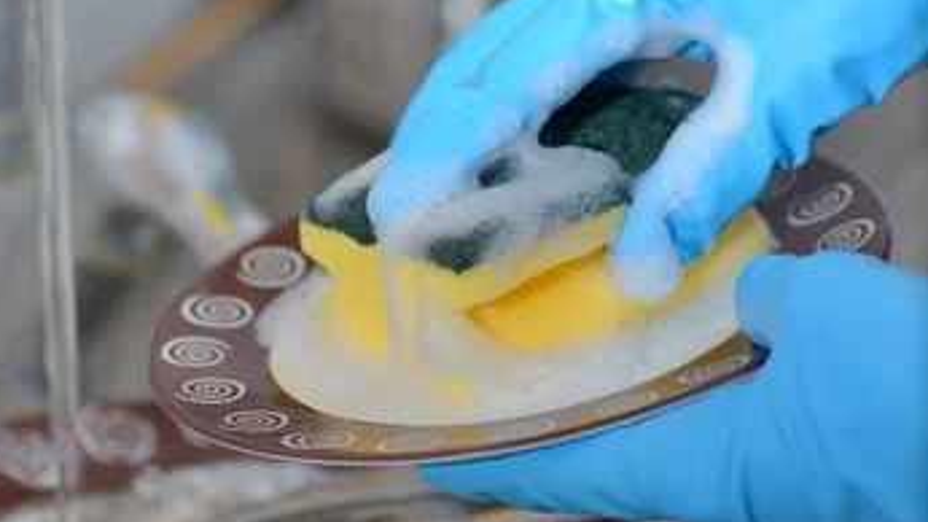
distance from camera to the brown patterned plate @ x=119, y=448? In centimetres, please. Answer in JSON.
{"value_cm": 97.0}
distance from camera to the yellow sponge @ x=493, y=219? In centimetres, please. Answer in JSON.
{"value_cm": 84.7}
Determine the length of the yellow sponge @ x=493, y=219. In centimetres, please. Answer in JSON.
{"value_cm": 10.2}
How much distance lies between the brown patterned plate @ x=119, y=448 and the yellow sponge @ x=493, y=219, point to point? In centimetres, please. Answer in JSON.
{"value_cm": 17.2}
